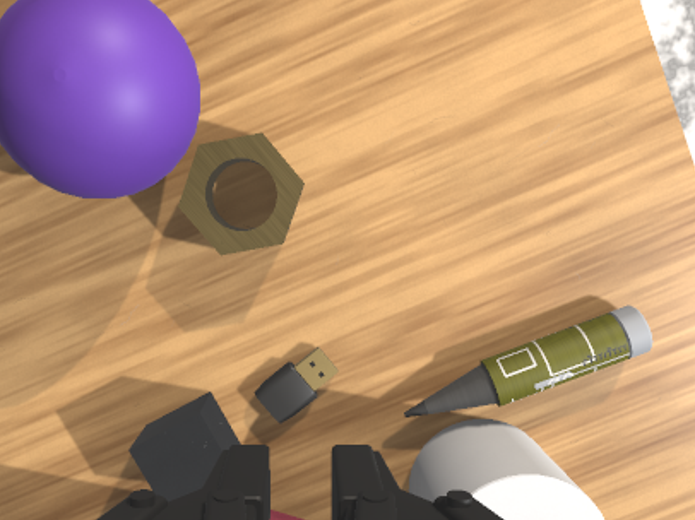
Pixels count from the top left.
depth of the block at [184, 447]
Report lengths in millimetres. Roughly is fine.
Its depth is about 243 mm.
How far is the ball at [89, 88] from where the picture was taken? Report lengths in millimetres. Roughly is fine.
Maybe 196 mm.
Distance, the nut at [204, 187] to the ball at [89, 88]? Report lengths in millimetres. Roughly is fine.
Around 58 mm, point to point.
Range to pixel [574, 171]? Report lengths in millimetres. Roughly is fine.
Roughly 273 mm.
Depth to the plug at [295, 385], please. Report lengths in millimetres. Roughly is fine.
265 mm.
In this picture, how far from the camera is the nut at [204, 187]? Report lengths in millimetres. Roughly is fine.
Its depth is about 245 mm.
I'd like to know the distance between the block at [184, 447] and pixel [589, 216]. Report lengths in millimetres. Roughly is fine.
About 172 mm.
